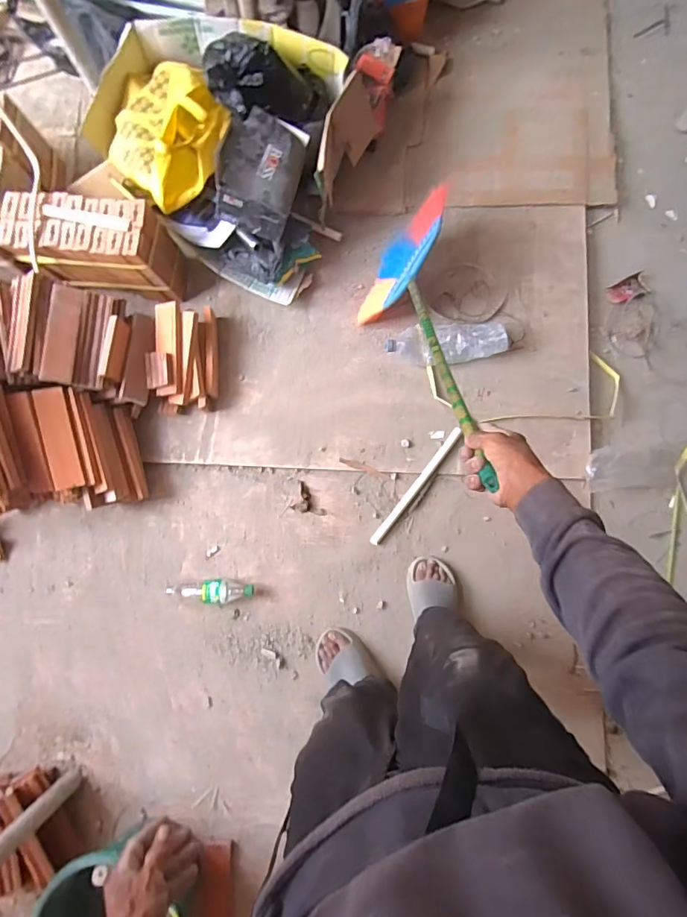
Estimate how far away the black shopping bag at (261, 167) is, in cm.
112.3
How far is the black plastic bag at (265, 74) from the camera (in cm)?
110.1
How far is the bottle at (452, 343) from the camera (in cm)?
123.6
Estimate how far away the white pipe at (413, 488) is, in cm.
122.2
